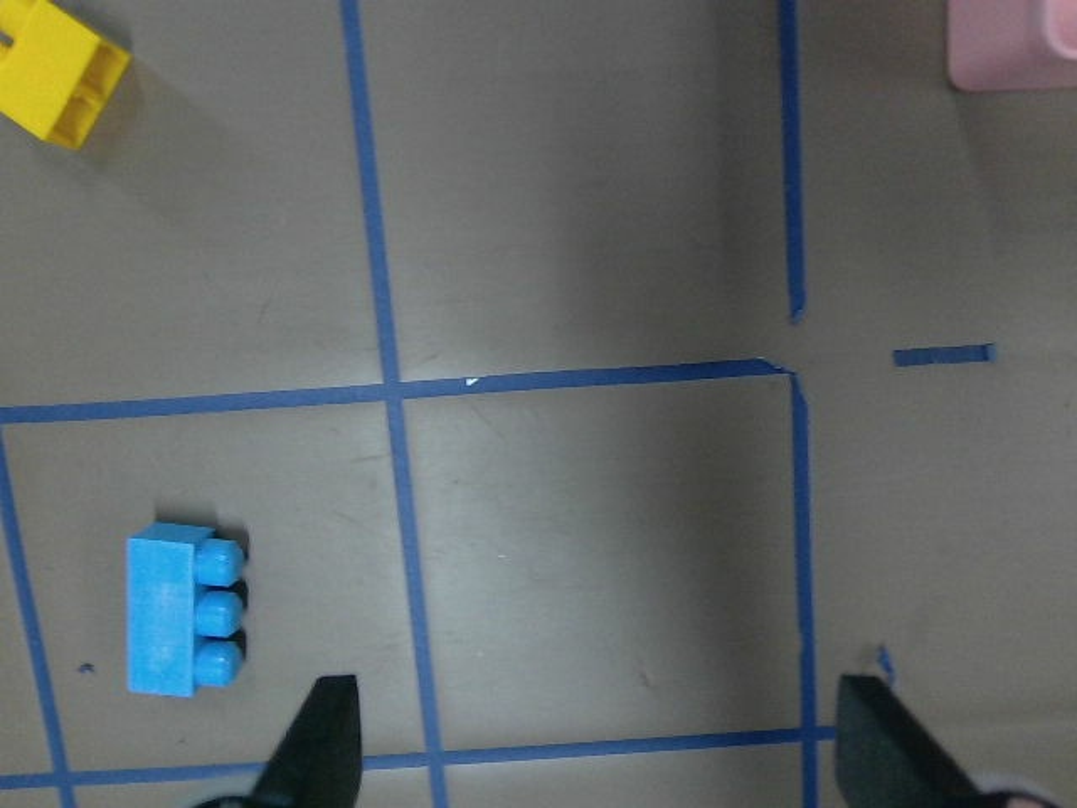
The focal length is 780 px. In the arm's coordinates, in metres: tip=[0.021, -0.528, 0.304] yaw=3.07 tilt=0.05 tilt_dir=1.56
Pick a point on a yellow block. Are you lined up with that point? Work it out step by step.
Yellow block: at (61, 68)
Going straight down, the gripper lands at: (562, 420)
Error right in the picture ≈ -0.265 m
Error up in the picture ≈ 0.197 m
Picture right, in the arm's axes = (cos(yaw), sin(yaw)) = (cos(3.07), sin(3.07)) = (-0.997, 0.072)
Picture up, in the arm's axes = (-sin(yaw), cos(yaw)) = (-0.072, -0.997)
Move = error right × picture right + error up × picture up = -0.265 × (-0.997, 0.072) + 0.197 × (-0.072, -0.997) = (0.250, -0.215) m
Target = tip + move = (0.021, -0.528) + (0.250, -0.215) = (0.271, -0.743) m
Length of the move = √(0.250² + (-0.215)²) = 0.330 m
Lined up (within 0.02 m)? 0.330 ≥ 0.02, so no
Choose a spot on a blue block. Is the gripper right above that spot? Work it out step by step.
Blue block: at (180, 618)
Going straight down, the gripper lands at: (562, 420)
Error right in the picture ≈ -0.224 m
Error up in the picture ≈ -0.109 m
Picture right, in the arm's axes = (cos(yaw), sin(yaw)) = (cos(3.07), sin(3.07)) = (-0.997, 0.072)
Picture up, in the arm's axes = (-sin(yaw), cos(yaw)) = (-0.072, -0.997)
Move = error right × picture right + error up × picture up = -0.224 × (-0.997, 0.072) + (-0.109) × (-0.072, -0.997) = (0.231, 0.093) m
Target = tip + move = (0.021, -0.528) + (0.231, 0.093) = (0.252, -0.435) m
Length of the move = √(0.231² + 0.093²) = 0.249 m
Lined up (within 0.02 m)? 0.249 ≥ 0.02, so no
